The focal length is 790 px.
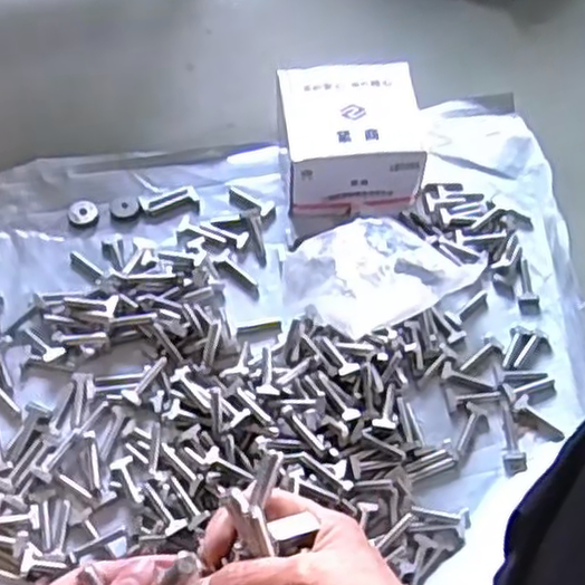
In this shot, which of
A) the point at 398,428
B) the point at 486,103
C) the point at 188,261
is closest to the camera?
the point at 398,428

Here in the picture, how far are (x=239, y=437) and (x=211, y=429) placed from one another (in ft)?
0.090

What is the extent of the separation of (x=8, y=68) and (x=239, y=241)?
399 mm

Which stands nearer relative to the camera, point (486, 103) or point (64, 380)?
point (64, 380)

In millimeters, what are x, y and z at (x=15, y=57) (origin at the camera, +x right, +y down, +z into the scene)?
(-342, -287, 1026)

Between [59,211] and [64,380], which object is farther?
[59,211]

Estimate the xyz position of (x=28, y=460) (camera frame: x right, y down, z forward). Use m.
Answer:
(-0.240, 0.155, 0.722)

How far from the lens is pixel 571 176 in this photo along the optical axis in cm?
94.2

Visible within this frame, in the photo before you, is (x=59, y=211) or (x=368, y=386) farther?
(x=59, y=211)

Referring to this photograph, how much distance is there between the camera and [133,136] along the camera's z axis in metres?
0.948

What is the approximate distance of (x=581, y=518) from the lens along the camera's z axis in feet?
1.144

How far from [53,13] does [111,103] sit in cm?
17.3

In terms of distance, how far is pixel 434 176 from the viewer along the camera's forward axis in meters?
0.936

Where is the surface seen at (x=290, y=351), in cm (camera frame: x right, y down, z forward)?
(-0.1, 5.9, 77.4)

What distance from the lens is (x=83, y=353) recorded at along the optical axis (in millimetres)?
781

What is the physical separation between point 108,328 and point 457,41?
0.578 m

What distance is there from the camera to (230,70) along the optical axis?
1.002 m

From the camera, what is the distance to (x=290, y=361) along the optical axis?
30.26 inches

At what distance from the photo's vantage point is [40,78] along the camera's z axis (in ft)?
3.330

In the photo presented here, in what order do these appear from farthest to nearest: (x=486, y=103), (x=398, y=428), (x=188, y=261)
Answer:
(x=486, y=103), (x=188, y=261), (x=398, y=428)

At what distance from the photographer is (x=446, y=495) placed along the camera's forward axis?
0.721 meters

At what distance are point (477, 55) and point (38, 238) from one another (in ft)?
1.905

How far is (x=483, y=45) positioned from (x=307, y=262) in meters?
0.455
